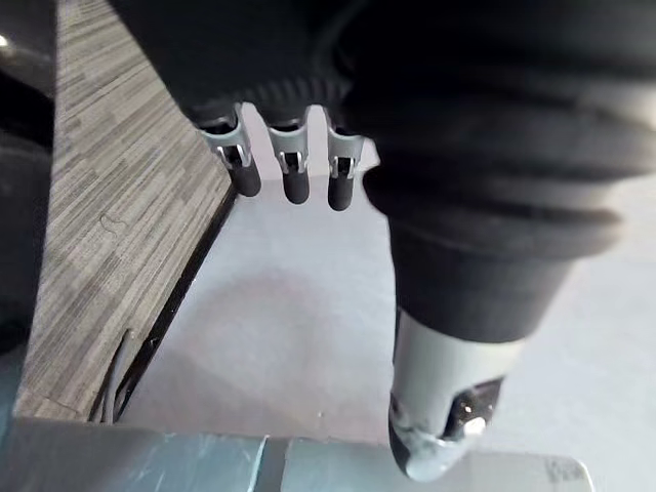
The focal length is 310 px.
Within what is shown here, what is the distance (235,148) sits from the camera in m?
0.139

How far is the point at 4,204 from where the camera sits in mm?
94

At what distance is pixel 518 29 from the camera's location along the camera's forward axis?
4.1 centimetres

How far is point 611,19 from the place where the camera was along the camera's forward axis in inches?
1.52

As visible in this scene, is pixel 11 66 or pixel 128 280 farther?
pixel 128 280

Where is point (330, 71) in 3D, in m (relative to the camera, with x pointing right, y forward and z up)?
(-0.001, 0.063, 0.037)

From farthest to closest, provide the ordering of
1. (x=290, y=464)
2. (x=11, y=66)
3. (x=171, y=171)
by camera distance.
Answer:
1. (x=171, y=171)
2. (x=290, y=464)
3. (x=11, y=66)

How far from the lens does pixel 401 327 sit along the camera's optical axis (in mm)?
78

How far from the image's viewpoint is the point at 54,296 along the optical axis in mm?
633

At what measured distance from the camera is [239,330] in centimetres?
78.2

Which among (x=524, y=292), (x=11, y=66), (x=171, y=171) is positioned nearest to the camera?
(x=524, y=292)

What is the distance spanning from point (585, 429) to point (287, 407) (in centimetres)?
56.4

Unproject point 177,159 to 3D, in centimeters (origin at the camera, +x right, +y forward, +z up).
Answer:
(-49.9, 98.1, 30.5)

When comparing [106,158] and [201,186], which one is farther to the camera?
[201,186]

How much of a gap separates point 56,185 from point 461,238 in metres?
0.841

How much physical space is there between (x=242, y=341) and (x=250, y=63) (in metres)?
0.767

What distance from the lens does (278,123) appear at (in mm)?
131

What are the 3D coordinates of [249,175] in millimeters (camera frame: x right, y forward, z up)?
(-45, 162, 42)

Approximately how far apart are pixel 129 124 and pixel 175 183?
0.662ft

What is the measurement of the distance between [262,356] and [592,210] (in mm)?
750

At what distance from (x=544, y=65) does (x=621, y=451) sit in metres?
0.768

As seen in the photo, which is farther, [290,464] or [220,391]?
[220,391]

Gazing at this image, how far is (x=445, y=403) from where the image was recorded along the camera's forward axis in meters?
0.078
